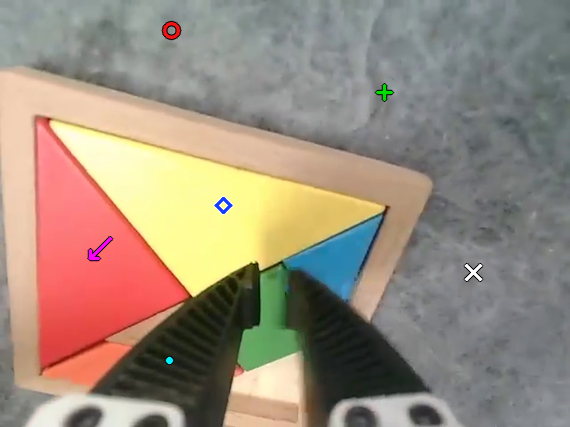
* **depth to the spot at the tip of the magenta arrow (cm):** 13.2
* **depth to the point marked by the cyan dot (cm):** 8.7
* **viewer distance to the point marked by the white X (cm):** 14.5
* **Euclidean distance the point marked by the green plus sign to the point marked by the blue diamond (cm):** 5.9
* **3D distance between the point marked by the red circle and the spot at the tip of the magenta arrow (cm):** 7.6
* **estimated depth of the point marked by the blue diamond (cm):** 12.5
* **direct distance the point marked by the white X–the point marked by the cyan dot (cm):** 11.0
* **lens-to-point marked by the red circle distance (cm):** 11.4
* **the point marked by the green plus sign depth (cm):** 11.9
